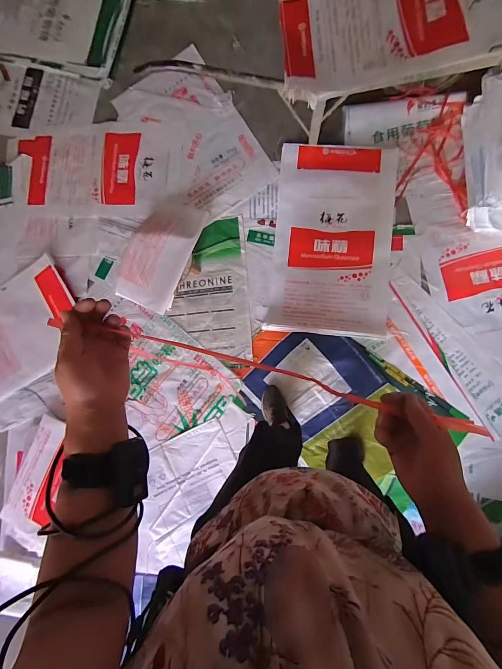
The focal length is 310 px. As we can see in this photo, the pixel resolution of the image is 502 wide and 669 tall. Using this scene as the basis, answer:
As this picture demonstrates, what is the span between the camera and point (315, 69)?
112.7cm

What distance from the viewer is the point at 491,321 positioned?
4.361 feet

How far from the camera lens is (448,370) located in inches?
52.57

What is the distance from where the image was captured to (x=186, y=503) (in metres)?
1.442

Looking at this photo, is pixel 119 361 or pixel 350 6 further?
pixel 350 6

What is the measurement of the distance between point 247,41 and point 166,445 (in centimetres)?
201.9

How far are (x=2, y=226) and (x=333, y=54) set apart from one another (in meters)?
1.755

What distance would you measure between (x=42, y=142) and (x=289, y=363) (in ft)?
5.711

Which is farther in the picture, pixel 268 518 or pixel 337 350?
pixel 337 350

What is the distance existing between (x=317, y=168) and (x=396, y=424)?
140.1 cm

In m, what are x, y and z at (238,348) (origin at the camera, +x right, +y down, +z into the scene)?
(-0.057, 0.066, 1.450)

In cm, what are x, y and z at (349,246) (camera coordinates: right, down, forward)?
(45.2, -40.5, 142.0)

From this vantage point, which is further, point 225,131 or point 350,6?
point 225,131

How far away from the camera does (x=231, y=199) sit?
1.505m

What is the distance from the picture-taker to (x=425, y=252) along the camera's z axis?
1394 mm

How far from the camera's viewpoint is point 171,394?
4.917 ft

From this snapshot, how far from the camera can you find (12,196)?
164.6cm

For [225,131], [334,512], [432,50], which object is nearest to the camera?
[334,512]

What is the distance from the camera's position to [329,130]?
1.484m

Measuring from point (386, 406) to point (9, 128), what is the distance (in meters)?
2.296

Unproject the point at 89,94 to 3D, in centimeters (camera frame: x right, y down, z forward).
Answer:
(-85.4, -126.9, 163.4)

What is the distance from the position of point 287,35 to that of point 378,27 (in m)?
0.330

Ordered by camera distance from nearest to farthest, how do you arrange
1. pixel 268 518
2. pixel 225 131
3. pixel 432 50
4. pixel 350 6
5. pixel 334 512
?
1. pixel 268 518
2. pixel 334 512
3. pixel 432 50
4. pixel 350 6
5. pixel 225 131
